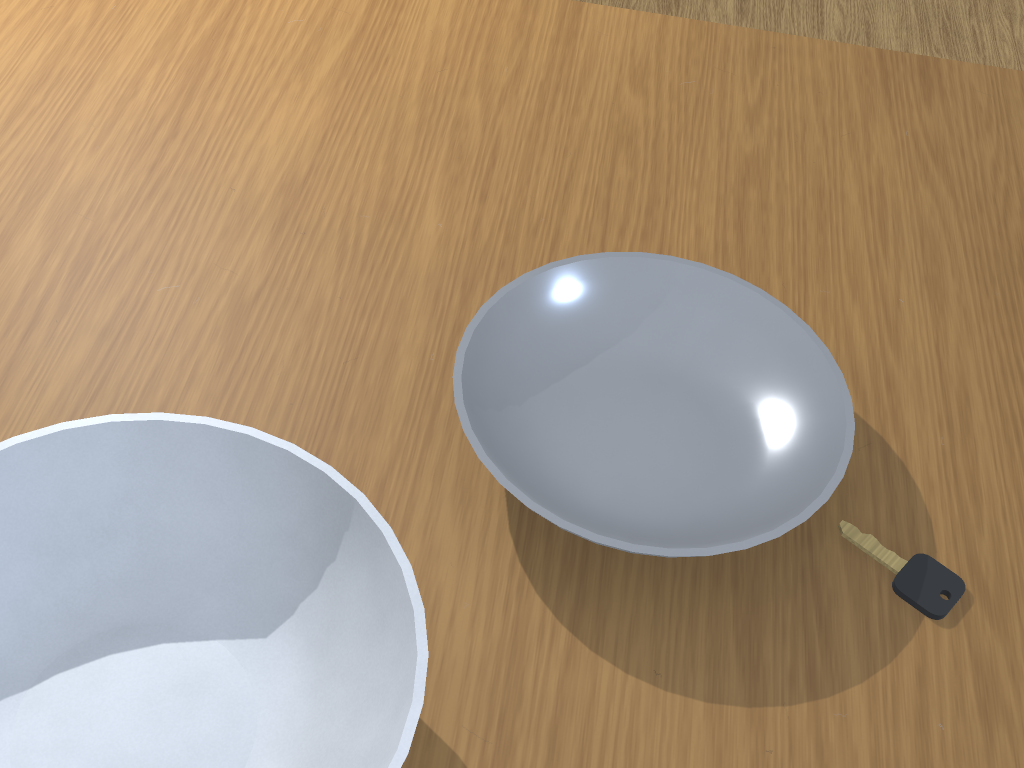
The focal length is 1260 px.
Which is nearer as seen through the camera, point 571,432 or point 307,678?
point 307,678

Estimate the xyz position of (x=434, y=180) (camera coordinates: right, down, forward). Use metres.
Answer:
(-0.034, -0.089, 0.552)

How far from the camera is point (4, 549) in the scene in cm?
38.2

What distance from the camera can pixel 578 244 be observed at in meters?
0.532

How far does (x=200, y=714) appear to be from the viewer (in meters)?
0.372

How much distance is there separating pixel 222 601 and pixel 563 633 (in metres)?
0.109

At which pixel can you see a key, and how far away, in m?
[912,575], 0.429 m

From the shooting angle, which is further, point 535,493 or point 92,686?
point 535,493

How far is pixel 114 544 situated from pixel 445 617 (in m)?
0.107

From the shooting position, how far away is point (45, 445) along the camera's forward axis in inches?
15.06

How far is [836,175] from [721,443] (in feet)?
0.600

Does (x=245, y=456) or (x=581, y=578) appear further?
(x=581, y=578)

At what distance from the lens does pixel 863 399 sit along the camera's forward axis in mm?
486

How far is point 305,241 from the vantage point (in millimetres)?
518

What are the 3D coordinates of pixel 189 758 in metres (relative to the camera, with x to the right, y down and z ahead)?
(-0.093, 0.108, 0.362)

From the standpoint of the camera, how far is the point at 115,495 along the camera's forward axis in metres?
0.395

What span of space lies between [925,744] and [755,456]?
0.376 feet

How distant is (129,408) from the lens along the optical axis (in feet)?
1.481
